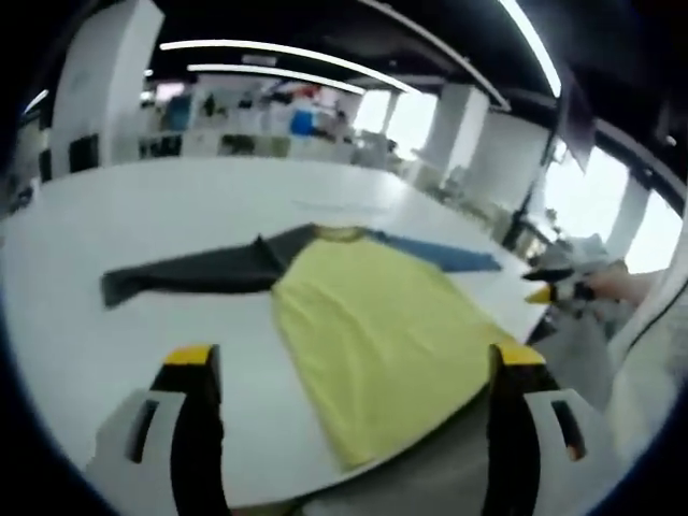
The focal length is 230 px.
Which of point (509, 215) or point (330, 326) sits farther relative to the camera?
point (509, 215)

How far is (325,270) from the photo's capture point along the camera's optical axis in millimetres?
395

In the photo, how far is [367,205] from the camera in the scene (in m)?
0.75

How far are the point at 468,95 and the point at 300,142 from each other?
140.17 inches

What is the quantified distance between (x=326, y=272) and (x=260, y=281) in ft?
0.38

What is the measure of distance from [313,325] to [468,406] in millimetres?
242

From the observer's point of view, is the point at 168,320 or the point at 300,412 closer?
the point at 300,412

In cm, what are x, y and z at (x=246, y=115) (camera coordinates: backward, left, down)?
(-186.5, 109.4, -139.5)

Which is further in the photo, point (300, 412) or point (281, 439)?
point (300, 412)

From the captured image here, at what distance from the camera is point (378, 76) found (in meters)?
4.68

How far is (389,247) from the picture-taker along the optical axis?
0.53 meters

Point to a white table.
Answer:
(129, 214)

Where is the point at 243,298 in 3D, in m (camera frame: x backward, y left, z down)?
(-0.294, 0.156, 0.067)

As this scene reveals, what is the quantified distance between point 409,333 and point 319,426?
0.620 ft

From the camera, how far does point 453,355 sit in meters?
0.29

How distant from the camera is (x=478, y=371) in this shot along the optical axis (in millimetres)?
273

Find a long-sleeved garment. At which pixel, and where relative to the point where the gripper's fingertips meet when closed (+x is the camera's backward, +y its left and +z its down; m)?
(377,323), offset (-0.197, -0.038, 0.054)

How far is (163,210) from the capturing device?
411mm

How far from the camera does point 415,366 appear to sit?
27.0 cm
